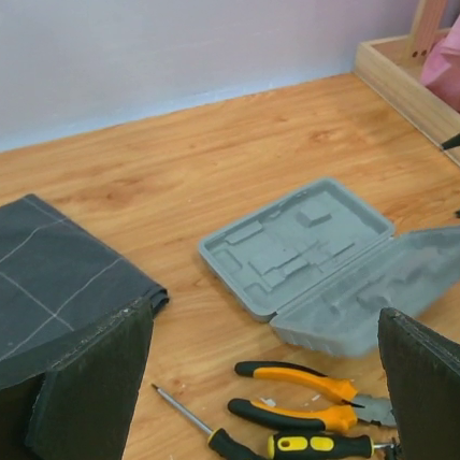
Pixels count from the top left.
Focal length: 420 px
<question>Reading the photo right to left like a line of Arabic text, do you come to the grey case @ (315, 262) before or after the photo's centre?</question>
<answer>Before</answer>
<question>If this photo were rotated 90 degrees clockwise, would the pliers @ (358, 407) end up nearer the top or bottom?</question>
<answer>Bottom</answer>
<question>With pixel columns counted from the left edge, is the centre column minus the grey case @ (315, 262)'s column negative or positive?</question>
<answer>Negative</answer>
